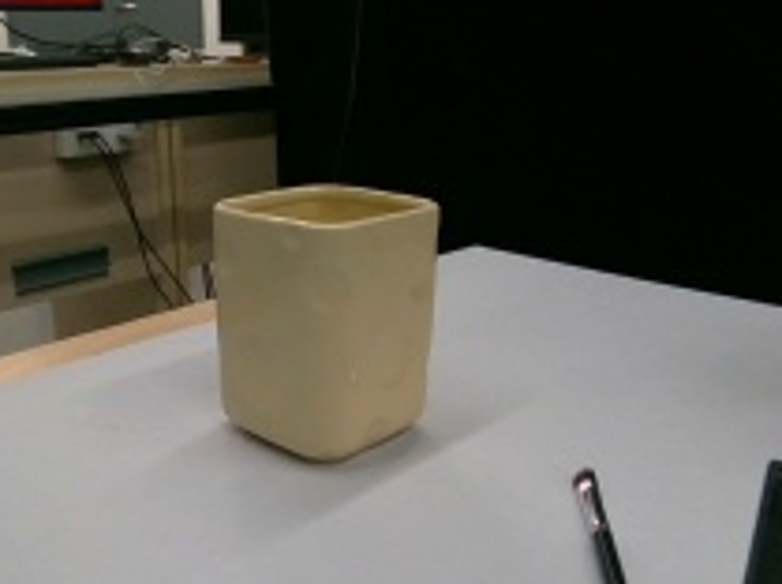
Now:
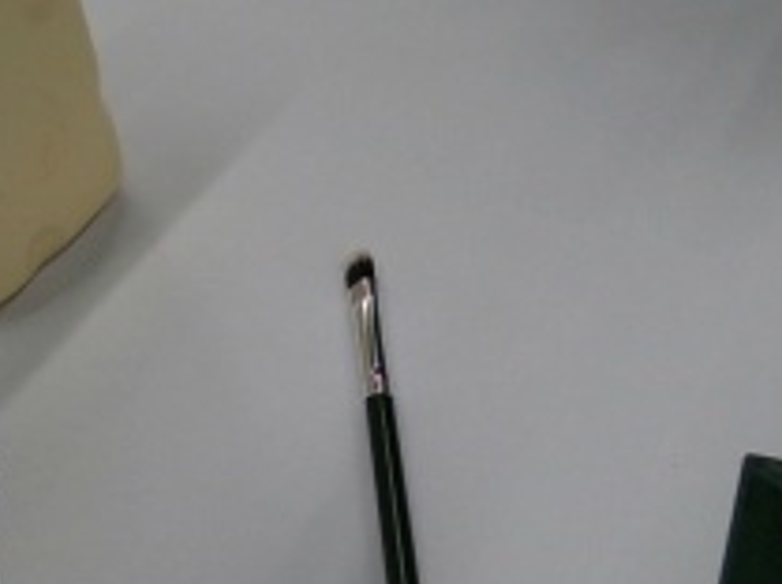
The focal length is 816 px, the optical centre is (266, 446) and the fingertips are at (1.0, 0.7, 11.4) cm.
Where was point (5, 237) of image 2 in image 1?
[359, 413]
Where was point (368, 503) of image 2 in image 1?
out of view
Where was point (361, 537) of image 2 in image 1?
out of view
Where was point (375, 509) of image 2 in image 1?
out of view
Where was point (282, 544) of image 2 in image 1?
out of view
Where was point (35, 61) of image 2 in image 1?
[408, 319]
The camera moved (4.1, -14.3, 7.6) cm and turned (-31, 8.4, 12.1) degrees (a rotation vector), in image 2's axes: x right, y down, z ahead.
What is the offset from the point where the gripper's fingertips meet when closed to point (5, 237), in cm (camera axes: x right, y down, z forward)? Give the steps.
Match in image 1: (359, 413)
Lens distortion: small
Without the rotation = (359, 413) rotated by (31, -8.4, -12.1) degrees = (179, -96)
Shift in y = -96 - 237 = -333 px
Pixels from centre = -96 - 446 = -542 px
Depth = (focal length · move down - pixels from centre · move ahead) / shift = (816 · (-14.3) - (-542) · 7.6) / (-333) = (-11668.8 - (-4119.2)) / (-333) = -7549.6 / (-333) = 22.7 cm
Right of the camera = (x - centre x) · depth / focal length = (5 - 266) · 22.7 / 816 = -7.3 cm
Down from the camera = (y - centre y) · depth / focal length = (237 - 446) · 22.7 / 816 = -5.8 cm
Offset = (right, down, depth) - fingertips = (-7.3, -5.8, 22.7) - (1.0, 0.7, 11.4) = (-8.3, -6.5, 11.3) cm
If I closed now, would that point be between the fingertips? no
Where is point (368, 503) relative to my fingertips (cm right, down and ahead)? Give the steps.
Match in image 1: out of view, so can't triangulate
Depth ≈ 20.2 cm
Right of the camera = (x - centre x) · depth / focal length = (368 - 266) · 20.2 / 816 = 2.5 cm
Down from the camera = (y - centre y) · depth / focal length = (503 - 446) · 20.2 / 816 = 1.4 cm
Offset = (right, down, depth) - fingertips = (2.5, 1.4, 20.2) - (1.0, 0.7, 11.4) = (1.5, 0.7, 8.8) cm
If I closed now, would that point be between the fingertips? no
